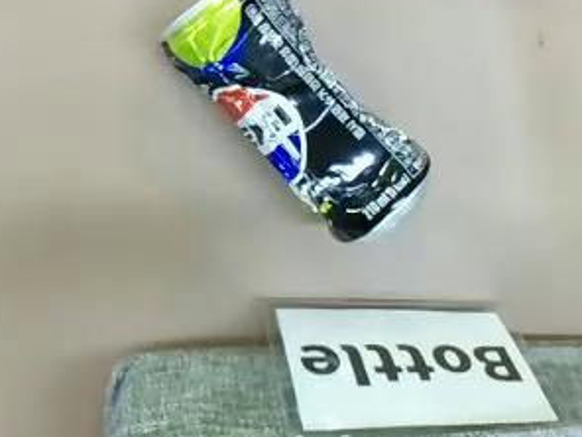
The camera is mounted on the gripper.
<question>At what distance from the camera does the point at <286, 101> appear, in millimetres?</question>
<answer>Around 266 mm.</answer>
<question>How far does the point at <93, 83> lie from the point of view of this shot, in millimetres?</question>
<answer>The point at <93, 83> sits about 288 mm away.</answer>
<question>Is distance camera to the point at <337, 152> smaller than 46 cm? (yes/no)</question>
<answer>yes</answer>
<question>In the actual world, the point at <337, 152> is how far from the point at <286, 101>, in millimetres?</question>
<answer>Approximately 28 mm.</answer>
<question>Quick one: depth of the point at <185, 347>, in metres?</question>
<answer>About 0.324 m from the camera.</answer>
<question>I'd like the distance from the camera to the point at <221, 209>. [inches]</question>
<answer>Roughly 12.3 in from the viewpoint.</answer>
